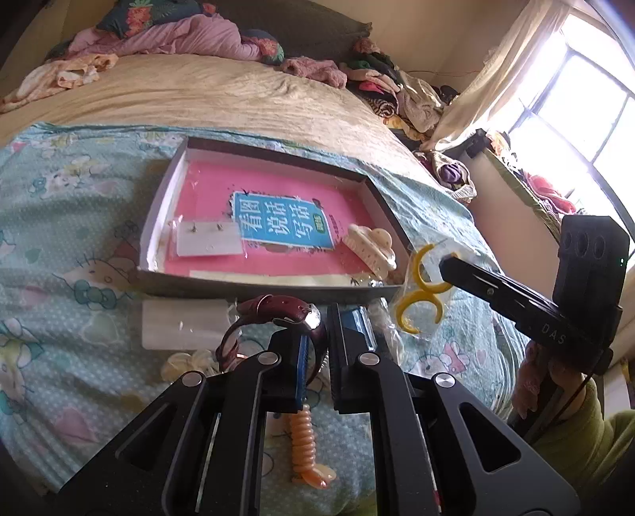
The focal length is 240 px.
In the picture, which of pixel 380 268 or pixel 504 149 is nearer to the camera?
pixel 380 268

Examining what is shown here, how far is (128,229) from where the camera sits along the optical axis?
0.19 metres

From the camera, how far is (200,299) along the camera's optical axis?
171mm

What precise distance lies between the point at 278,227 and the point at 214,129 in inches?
10.28

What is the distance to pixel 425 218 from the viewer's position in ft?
1.59

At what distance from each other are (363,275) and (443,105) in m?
2.00

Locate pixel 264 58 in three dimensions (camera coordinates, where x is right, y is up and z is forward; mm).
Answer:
(-307, 1142, 1075)

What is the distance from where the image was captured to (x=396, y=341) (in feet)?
0.73

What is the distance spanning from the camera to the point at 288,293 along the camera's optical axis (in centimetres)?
19.5

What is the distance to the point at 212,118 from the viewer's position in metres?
0.41

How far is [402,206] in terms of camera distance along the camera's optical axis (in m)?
0.47

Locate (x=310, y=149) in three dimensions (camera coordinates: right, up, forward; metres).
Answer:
(-0.013, 0.209, 0.461)

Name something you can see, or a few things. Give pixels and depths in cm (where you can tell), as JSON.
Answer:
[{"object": "watch", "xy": [278, 314], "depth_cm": 10.0}, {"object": "earring card", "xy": [208, 238], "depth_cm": 21.6}, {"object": "patterned sheet", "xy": [72, 222]}, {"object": "shallow box", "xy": [278, 288], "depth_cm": 18.5}]

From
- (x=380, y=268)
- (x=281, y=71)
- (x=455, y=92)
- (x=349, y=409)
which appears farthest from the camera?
(x=455, y=92)

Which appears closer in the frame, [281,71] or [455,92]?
[281,71]

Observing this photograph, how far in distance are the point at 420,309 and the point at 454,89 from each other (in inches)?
95.58

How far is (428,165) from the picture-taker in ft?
4.90

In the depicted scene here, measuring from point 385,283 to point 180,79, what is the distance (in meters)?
0.81
